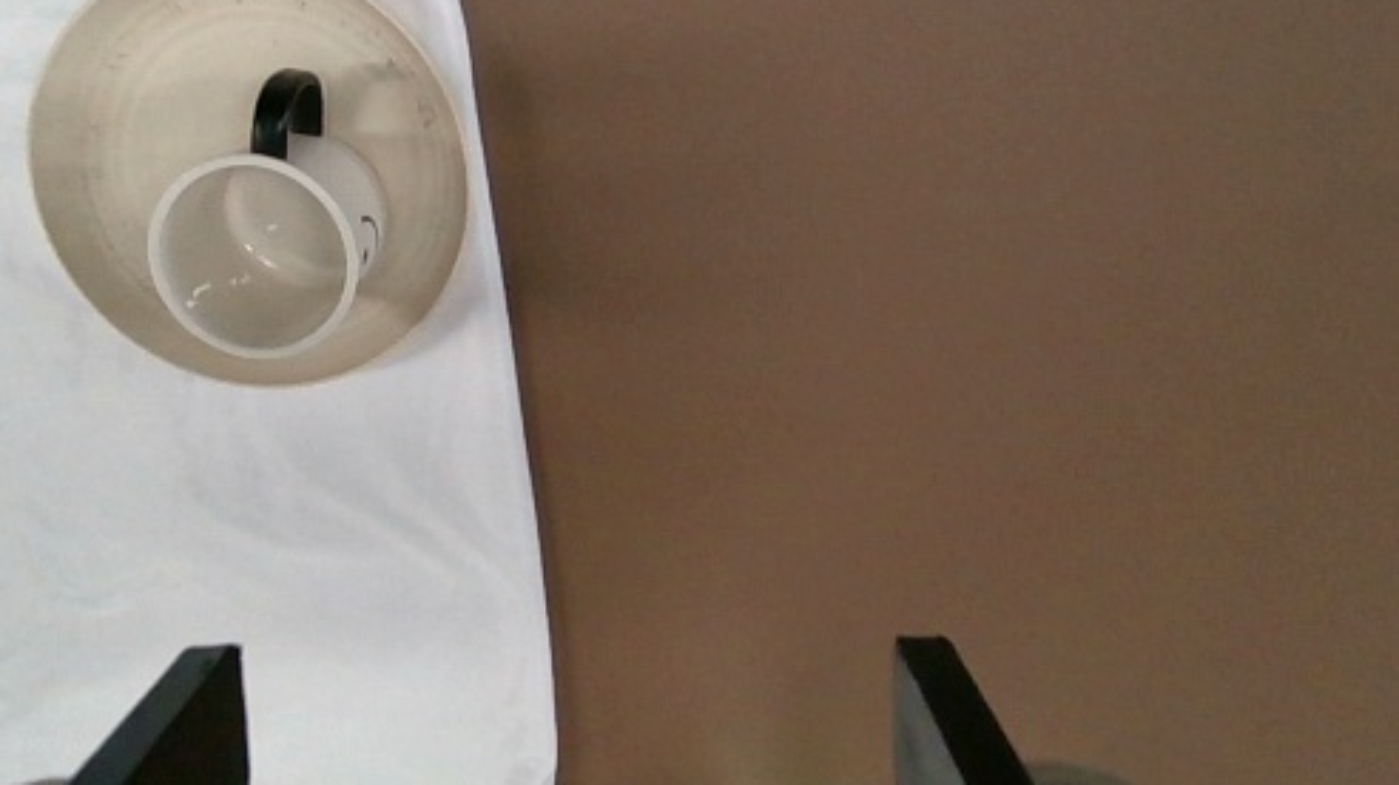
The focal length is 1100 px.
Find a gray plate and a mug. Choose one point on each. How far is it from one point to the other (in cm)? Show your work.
Gray plate: pixel (112, 98), depth ≈ 56.2 cm
Mug: pixel (254, 260), depth ≈ 58.1 cm
Gap in the image plane ≈ 10.7 cm
Depth gap = 58.1 − 56.2 = 1.9 cm
Total distance = √(gap in the image plane² + depth gap²) = √(10.7² + 1.9²) = 10.9 cm
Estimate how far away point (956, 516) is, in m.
0.635
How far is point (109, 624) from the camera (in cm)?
66.3
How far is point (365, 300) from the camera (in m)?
0.589
